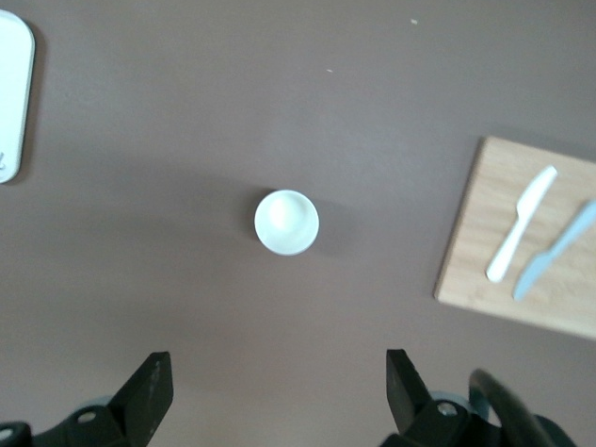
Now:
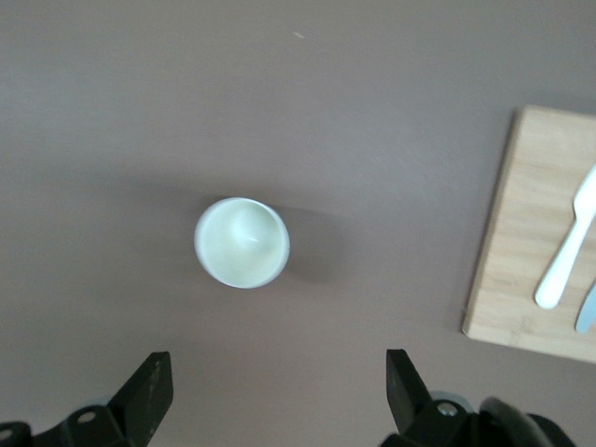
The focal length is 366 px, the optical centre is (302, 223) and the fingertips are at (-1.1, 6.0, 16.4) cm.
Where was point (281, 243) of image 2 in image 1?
[314, 224]
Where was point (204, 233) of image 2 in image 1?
[260, 215]
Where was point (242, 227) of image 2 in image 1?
[282, 212]
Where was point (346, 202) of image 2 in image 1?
[357, 197]
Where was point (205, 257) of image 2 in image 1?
[259, 232]
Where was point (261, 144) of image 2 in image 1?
[297, 151]
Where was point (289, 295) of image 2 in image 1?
[312, 263]
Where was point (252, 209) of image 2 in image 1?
[294, 199]
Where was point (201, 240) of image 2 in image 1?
[258, 220]
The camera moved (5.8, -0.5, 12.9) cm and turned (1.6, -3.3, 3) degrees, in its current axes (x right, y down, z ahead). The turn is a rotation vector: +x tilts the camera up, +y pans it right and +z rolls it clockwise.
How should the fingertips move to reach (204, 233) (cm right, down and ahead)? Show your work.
Match in image 1: (260, 215)
Lens distortion: small
With the camera's turn undone = (260, 215) rotated by (-1.6, 3.3, -3) degrees = (281, 227)
Disparity in x = 281 − 204 = 77 px
Pixels from centre = 281 − 302 = -21 px
Depth = (focal length × move right − pixels from centre × move ahead) / disparity = (366 × 5.8 − (-21) × 12.9) / 77 = (2122.8 − (-270.9)) / 77 = 2393.7 / 77 = 31.1 cm
Right of the camera = (x − centre x) × depth / focal length = (204 − 302) × 31.1 / 366 = -8.3 cm
Down from the camera = (y − centre y) × depth / focal length = (233 − 223) × 31.1 / 366 = 0.8 cm
From the fingertips = (right, down, depth) − fingertips = (-8.3, 0.8, 31.1) − (-1.1, 6.0, 16.4) = (-7.2, -5.2, 14.7) cm
Between the fingers? no
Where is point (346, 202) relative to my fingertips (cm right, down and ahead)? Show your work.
Match in image 1: (357, 197)
Lens distortion: small
With the camera's turn undone = (357, 197) rotated by (-1.6, 3.3, -3) degrees = (377, 204)
Disparity in x = 377 − 346 = 31 px
Pixels from centre = 377 − 302 = 75 px
Depth = (focal length × move right − pixels from centre × move ahead) / disparity = (366 × 5.8 − 75 × 12.9) / 31 = (2122.8 − 967.5) / 31 = 1155.3 / 31 = 37.3 cm
Right of the camera = (x − centre x) × depth / focal length = (346 − 302) × 37.3 / 366 = 4.5 cm
Down from the camera = (y − centre y) × depth / focal length = (202 − 223) × 37.3 / 366 = -2.1 cm
From the fingertips = (right, down, depth) − fingertips = (4.5, -2.1, 37.3) − (-1.1, 6.0, 16.4) = (5.6, -8.1, 20.9) cm
Between the fingers? no
